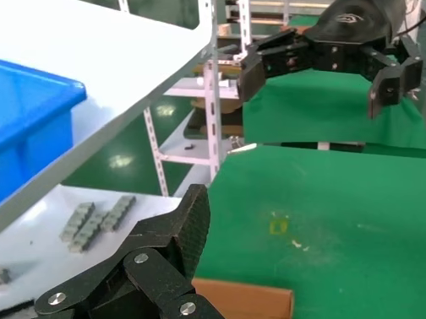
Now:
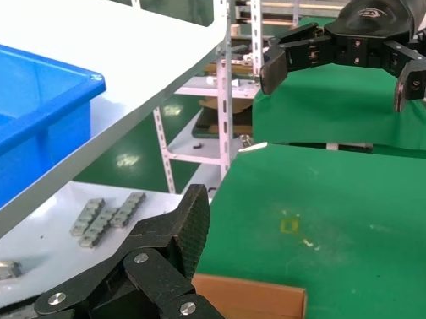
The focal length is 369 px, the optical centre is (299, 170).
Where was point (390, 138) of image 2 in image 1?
[381, 137]
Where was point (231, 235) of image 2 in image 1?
[220, 238]
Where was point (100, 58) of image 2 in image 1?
[81, 65]
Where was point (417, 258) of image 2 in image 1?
[405, 257]
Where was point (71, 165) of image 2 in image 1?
[56, 172]
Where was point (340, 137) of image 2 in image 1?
[331, 136]
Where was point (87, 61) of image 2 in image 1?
[68, 67]
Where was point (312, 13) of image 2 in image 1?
[302, 11]
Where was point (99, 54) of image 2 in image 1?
[83, 60]
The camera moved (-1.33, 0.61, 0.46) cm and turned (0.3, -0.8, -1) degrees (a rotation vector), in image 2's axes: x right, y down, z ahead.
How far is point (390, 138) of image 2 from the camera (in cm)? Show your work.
Match in image 1: (381, 137)
Lens distortion: small
Corrected for the turn = (381, 137) rotated by (-0.3, 0.8, 1) degrees = (387, 140)
Parallax in x = 387 − 390 = -3 px, too small to triangulate
Depth by eye ≈ 140.7 cm
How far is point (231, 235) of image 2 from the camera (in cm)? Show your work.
Match in image 1: (220, 238)
Lens distortion: small
Corrected for the turn = (220, 238) rotated by (-0.3, 0.8, 1) degrees = (224, 238)
Parallax in x = 224 − 231 = -7 px, too small to triangulate
Depth by eye ≈ 64.6 cm
